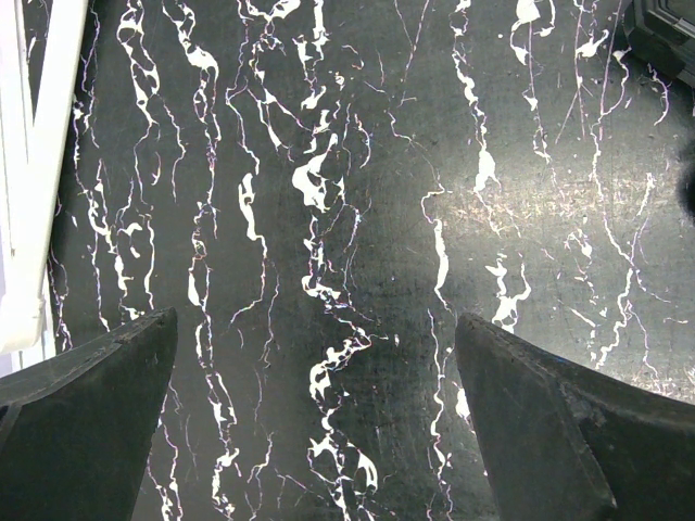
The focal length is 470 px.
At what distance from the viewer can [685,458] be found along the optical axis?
0.058m

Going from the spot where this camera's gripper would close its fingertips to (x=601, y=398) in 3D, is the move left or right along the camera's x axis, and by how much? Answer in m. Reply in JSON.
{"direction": "right", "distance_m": 0.054}

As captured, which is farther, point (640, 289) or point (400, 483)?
point (400, 483)

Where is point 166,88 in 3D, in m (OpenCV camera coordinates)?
(-0.150, -0.143, 0.381)

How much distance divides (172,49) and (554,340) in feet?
1.207

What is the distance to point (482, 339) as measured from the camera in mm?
127

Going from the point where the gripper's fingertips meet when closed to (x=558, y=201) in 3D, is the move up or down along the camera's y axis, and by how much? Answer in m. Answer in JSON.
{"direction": "up", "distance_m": 0.058}

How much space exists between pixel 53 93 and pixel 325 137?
0.787 ft

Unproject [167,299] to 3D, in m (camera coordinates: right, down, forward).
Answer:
(-0.150, 0.032, 0.382)

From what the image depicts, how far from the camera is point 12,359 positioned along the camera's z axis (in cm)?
41.0

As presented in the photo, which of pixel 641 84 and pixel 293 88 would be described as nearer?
pixel 641 84

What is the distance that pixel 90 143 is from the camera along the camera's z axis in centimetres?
39.8

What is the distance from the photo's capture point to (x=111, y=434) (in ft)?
0.331

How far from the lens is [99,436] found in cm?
9.6

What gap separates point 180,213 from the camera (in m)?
0.379

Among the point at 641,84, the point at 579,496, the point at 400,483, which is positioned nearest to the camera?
the point at 579,496

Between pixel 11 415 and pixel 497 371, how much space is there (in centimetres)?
10.0

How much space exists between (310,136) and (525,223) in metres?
0.166

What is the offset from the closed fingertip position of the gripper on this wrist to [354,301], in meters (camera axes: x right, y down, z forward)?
(0.015, 0.011, 0.199)

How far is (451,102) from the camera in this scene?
0.332 m

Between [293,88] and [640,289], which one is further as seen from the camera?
[293,88]

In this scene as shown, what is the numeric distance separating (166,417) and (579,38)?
41.6cm

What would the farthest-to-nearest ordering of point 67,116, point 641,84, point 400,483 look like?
point 67,116 > point 400,483 > point 641,84

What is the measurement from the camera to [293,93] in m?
0.357

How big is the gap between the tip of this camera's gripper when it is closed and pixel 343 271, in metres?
0.201

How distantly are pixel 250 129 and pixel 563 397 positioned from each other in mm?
328

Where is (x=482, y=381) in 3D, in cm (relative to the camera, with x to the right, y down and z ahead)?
(3.6, 3.2, 12.7)
